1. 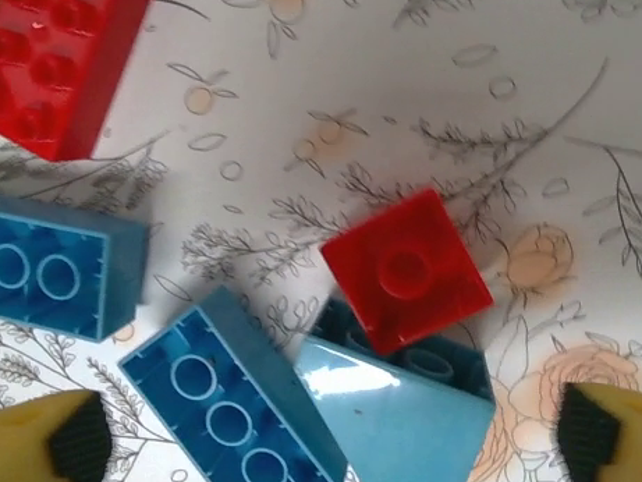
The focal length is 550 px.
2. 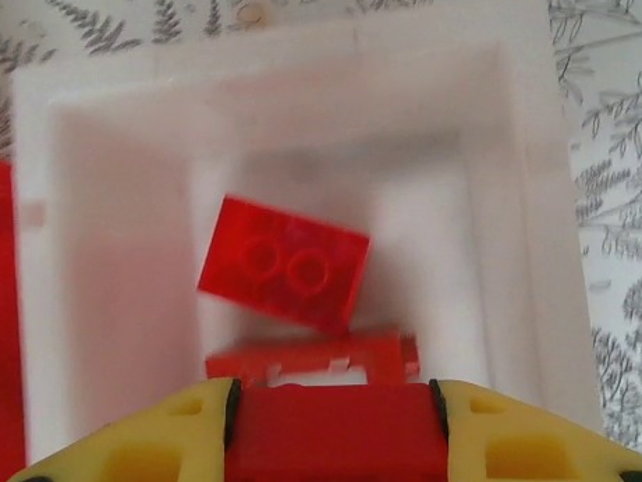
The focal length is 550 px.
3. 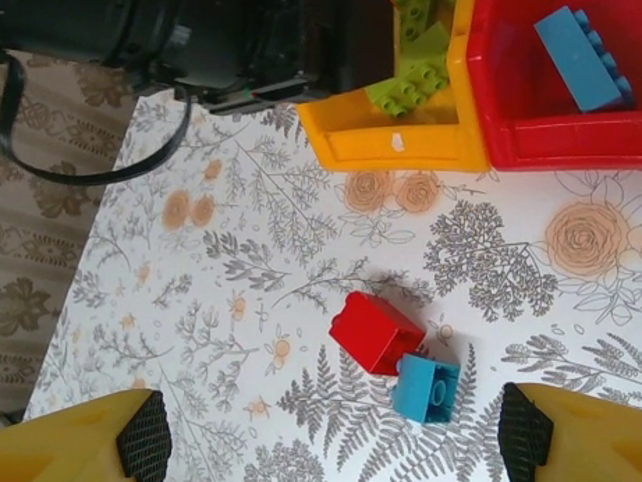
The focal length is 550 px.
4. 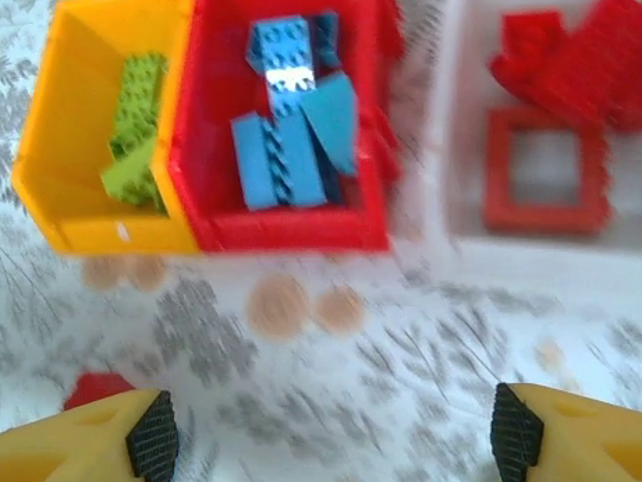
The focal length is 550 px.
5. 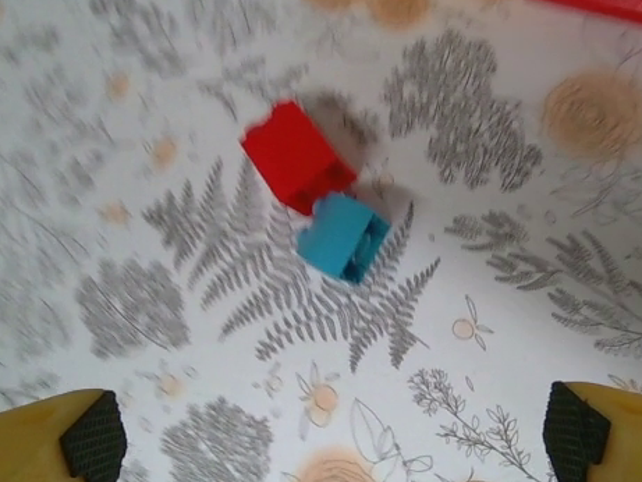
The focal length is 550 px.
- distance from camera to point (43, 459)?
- roughly 7.2 centimetres
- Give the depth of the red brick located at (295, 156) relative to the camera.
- roughly 23.2 centimetres
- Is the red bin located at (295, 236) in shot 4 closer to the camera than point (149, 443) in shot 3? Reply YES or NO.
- NO
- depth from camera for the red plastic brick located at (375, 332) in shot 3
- roughly 31.0 centimetres
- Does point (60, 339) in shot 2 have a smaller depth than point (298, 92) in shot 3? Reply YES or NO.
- YES
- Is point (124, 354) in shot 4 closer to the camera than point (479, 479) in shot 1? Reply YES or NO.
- NO
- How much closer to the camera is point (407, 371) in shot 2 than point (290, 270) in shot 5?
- 10.0 centimetres
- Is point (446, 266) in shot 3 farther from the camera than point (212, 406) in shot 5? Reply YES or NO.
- YES
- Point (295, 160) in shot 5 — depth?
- roughly 23.1 centimetres
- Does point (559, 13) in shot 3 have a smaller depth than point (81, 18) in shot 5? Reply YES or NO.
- YES
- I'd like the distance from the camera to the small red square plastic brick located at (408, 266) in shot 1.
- roughly 13.3 centimetres
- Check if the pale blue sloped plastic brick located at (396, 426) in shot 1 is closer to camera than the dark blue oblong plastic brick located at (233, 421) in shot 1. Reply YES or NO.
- YES
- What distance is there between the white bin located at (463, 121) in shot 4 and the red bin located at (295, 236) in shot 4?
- roughly 11.2 centimetres
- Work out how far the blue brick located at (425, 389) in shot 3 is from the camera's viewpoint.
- roughly 28.3 centimetres
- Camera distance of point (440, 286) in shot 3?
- roughly 32.5 centimetres
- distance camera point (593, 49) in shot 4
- roughly 26.0 centimetres
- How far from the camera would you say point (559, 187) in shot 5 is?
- roughly 22.2 centimetres
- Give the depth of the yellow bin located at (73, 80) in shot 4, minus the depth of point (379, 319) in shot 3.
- 7.6 centimetres
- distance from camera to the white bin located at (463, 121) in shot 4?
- roughly 28.4 centimetres
